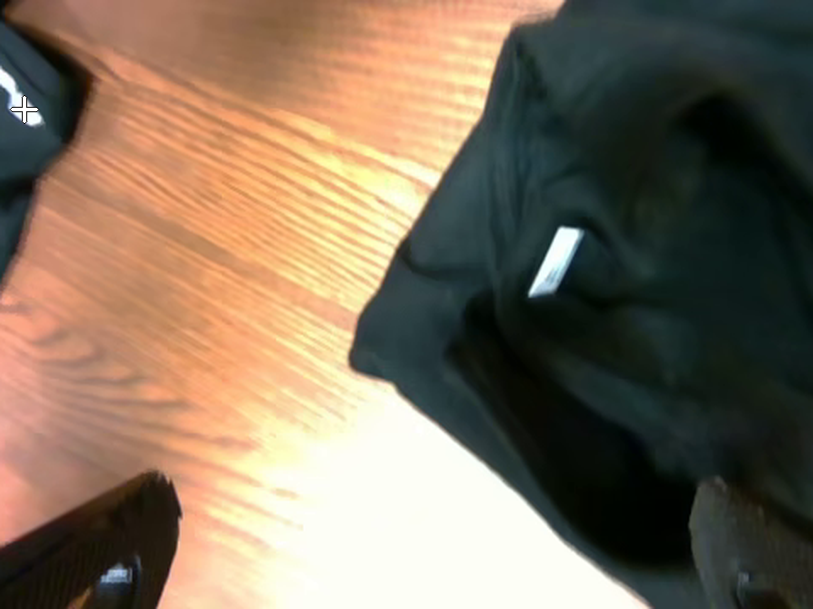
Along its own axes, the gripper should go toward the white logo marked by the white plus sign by 21.4 cm to the left and 4.5 cm up.
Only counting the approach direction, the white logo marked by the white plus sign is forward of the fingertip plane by 22.5 cm.
